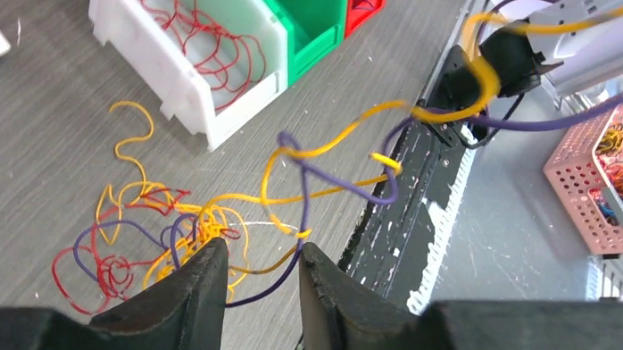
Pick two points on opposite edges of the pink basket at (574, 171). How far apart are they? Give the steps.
Physical size ≈ 25.1 cm
Edge pixels: (591, 120), (597, 253)
Size in pixels = √((597 − 591)² + (253 − 120)²) = 133 px
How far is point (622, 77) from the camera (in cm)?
95.5
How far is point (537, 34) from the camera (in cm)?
46.3
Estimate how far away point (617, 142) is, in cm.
74.7
